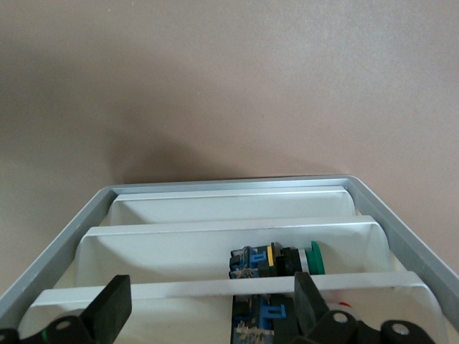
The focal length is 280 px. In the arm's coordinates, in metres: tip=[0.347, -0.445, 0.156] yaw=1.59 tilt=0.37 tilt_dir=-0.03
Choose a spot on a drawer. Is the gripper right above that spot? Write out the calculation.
Drawer: pixel (229, 248)
Spot straight below the gripper: (224, 166)
Offset right in the picture ≈ 0.006 m
Offset up in the picture ≈ -0.037 m
Picture right, in the arm's axes = (cos(yaw), sin(yaw)) = (cos(1.59), sin(1.59)) = (-0.019, 1.000)
Picture up, in the arm's axes = (-sin(yaw), cos(yaw)) = (-1.000, -0.019)
Move = offset right * picture right + offset up * picture up = 0.006 * (-0.019, 1.000) + (-0.037) * (-1.000, -0.019) = (0.037, 0.007) m
Goal = tip + move = (0.347, -0.445) + (0.037, 0.007) = (0.384, -0.438) m
Distance to move = sqrt(0.037^2 + 0.007^2) = 0.038 m
Lined up (within 0.02 m)? 0.038 >= 0.02, so no
